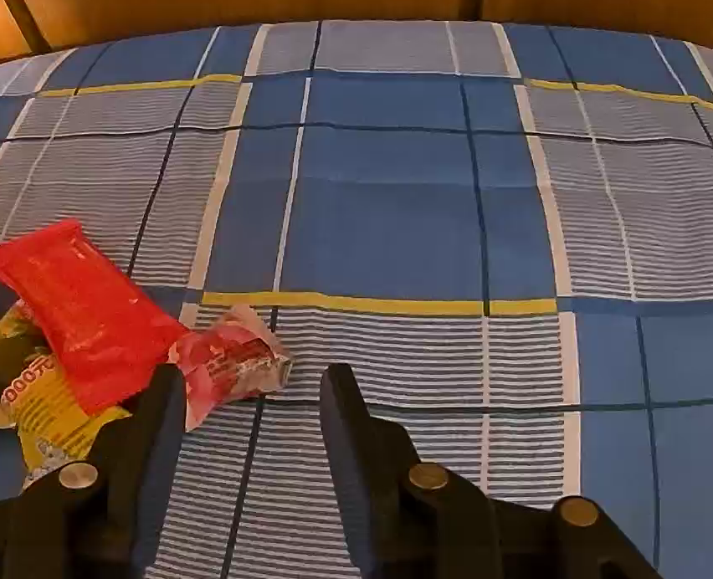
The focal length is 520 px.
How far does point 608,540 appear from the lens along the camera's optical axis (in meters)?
0.07

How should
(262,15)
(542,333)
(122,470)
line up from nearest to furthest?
(122,470)
(542,333)
(262,15)

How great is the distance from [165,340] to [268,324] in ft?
0.15

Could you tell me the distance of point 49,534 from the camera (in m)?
0.06

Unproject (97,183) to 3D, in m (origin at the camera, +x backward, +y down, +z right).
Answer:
(-0.263, -0.060, -0.147)

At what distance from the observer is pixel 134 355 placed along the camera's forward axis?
198 mm

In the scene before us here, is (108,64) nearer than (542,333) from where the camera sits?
No

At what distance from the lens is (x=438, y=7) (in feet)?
1.14

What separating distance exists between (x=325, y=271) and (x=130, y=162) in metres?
0.14

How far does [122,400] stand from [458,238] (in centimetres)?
16.4

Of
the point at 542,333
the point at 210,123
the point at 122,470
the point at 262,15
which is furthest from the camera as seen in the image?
the point at 262,15

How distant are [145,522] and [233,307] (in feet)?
0.52

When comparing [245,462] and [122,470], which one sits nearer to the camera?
[122,470]

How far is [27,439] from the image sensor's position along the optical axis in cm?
17.1

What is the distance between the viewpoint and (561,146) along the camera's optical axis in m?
0.27

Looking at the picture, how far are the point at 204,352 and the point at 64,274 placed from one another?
0.09 m

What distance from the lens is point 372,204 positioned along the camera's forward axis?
0.25 meters

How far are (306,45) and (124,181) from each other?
15.3 cm

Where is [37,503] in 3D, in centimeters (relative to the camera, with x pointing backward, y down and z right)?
(-6.3, 3.5, -4.7)

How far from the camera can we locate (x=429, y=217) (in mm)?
246

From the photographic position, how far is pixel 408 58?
0.31 meters

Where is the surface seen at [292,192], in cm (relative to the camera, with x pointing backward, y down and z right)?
(-25.5, -4.9, -3.2)

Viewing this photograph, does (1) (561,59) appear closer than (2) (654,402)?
No
